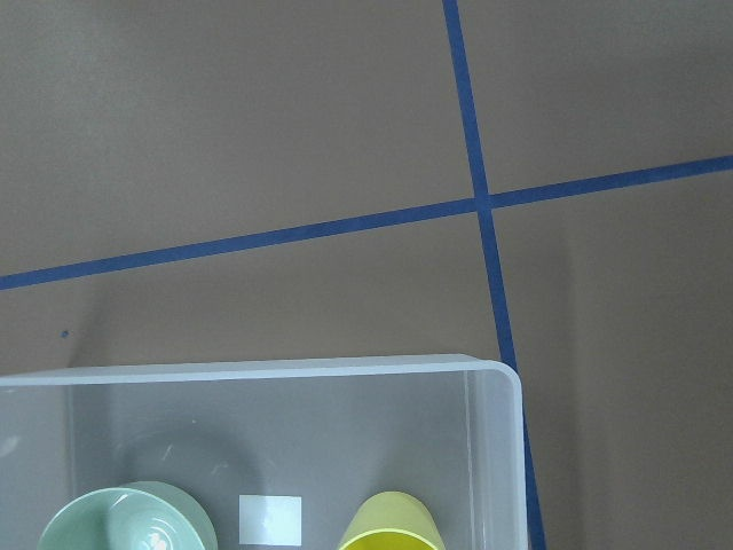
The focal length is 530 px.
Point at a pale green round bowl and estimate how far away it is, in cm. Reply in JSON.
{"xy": [141, 515], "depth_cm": 38.4}
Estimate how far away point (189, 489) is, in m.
0.384
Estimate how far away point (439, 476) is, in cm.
37.1
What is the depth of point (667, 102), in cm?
36.4
